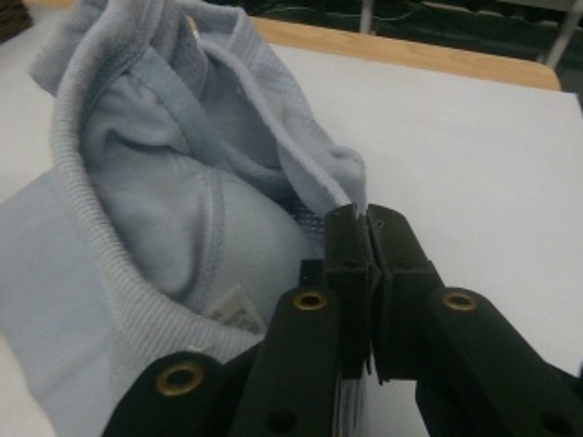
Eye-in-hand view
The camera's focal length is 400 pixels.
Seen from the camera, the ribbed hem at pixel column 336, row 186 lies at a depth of 149 millimeters.
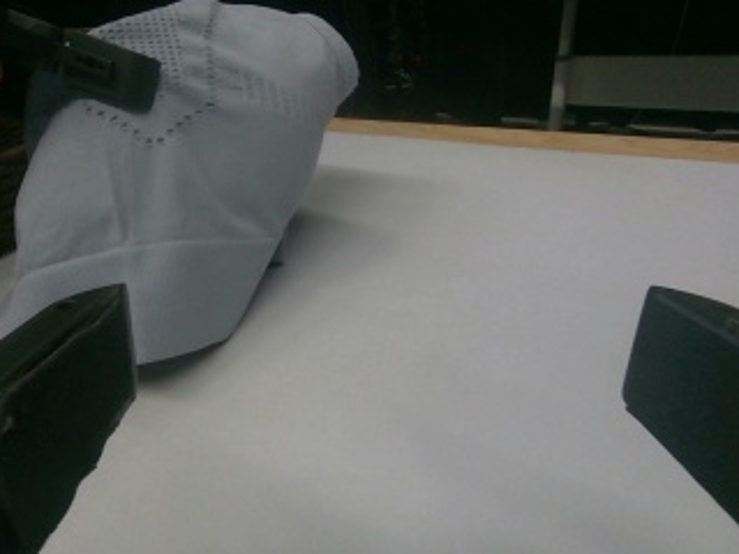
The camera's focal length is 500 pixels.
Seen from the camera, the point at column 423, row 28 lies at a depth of 1804 millimeters.
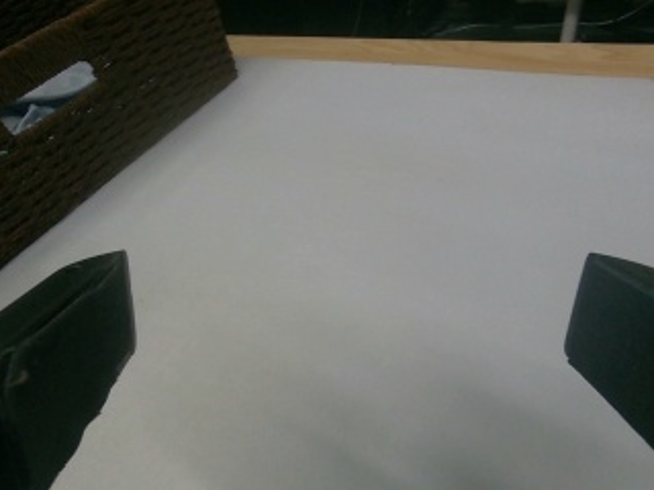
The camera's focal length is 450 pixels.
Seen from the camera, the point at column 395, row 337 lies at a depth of 218 millimeters.
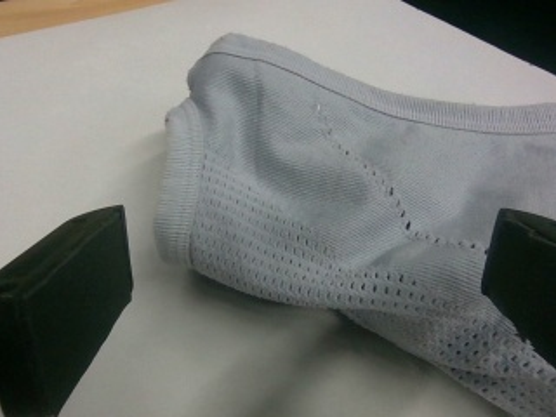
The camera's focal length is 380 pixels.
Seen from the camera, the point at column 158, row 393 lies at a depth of 130 millimeters.
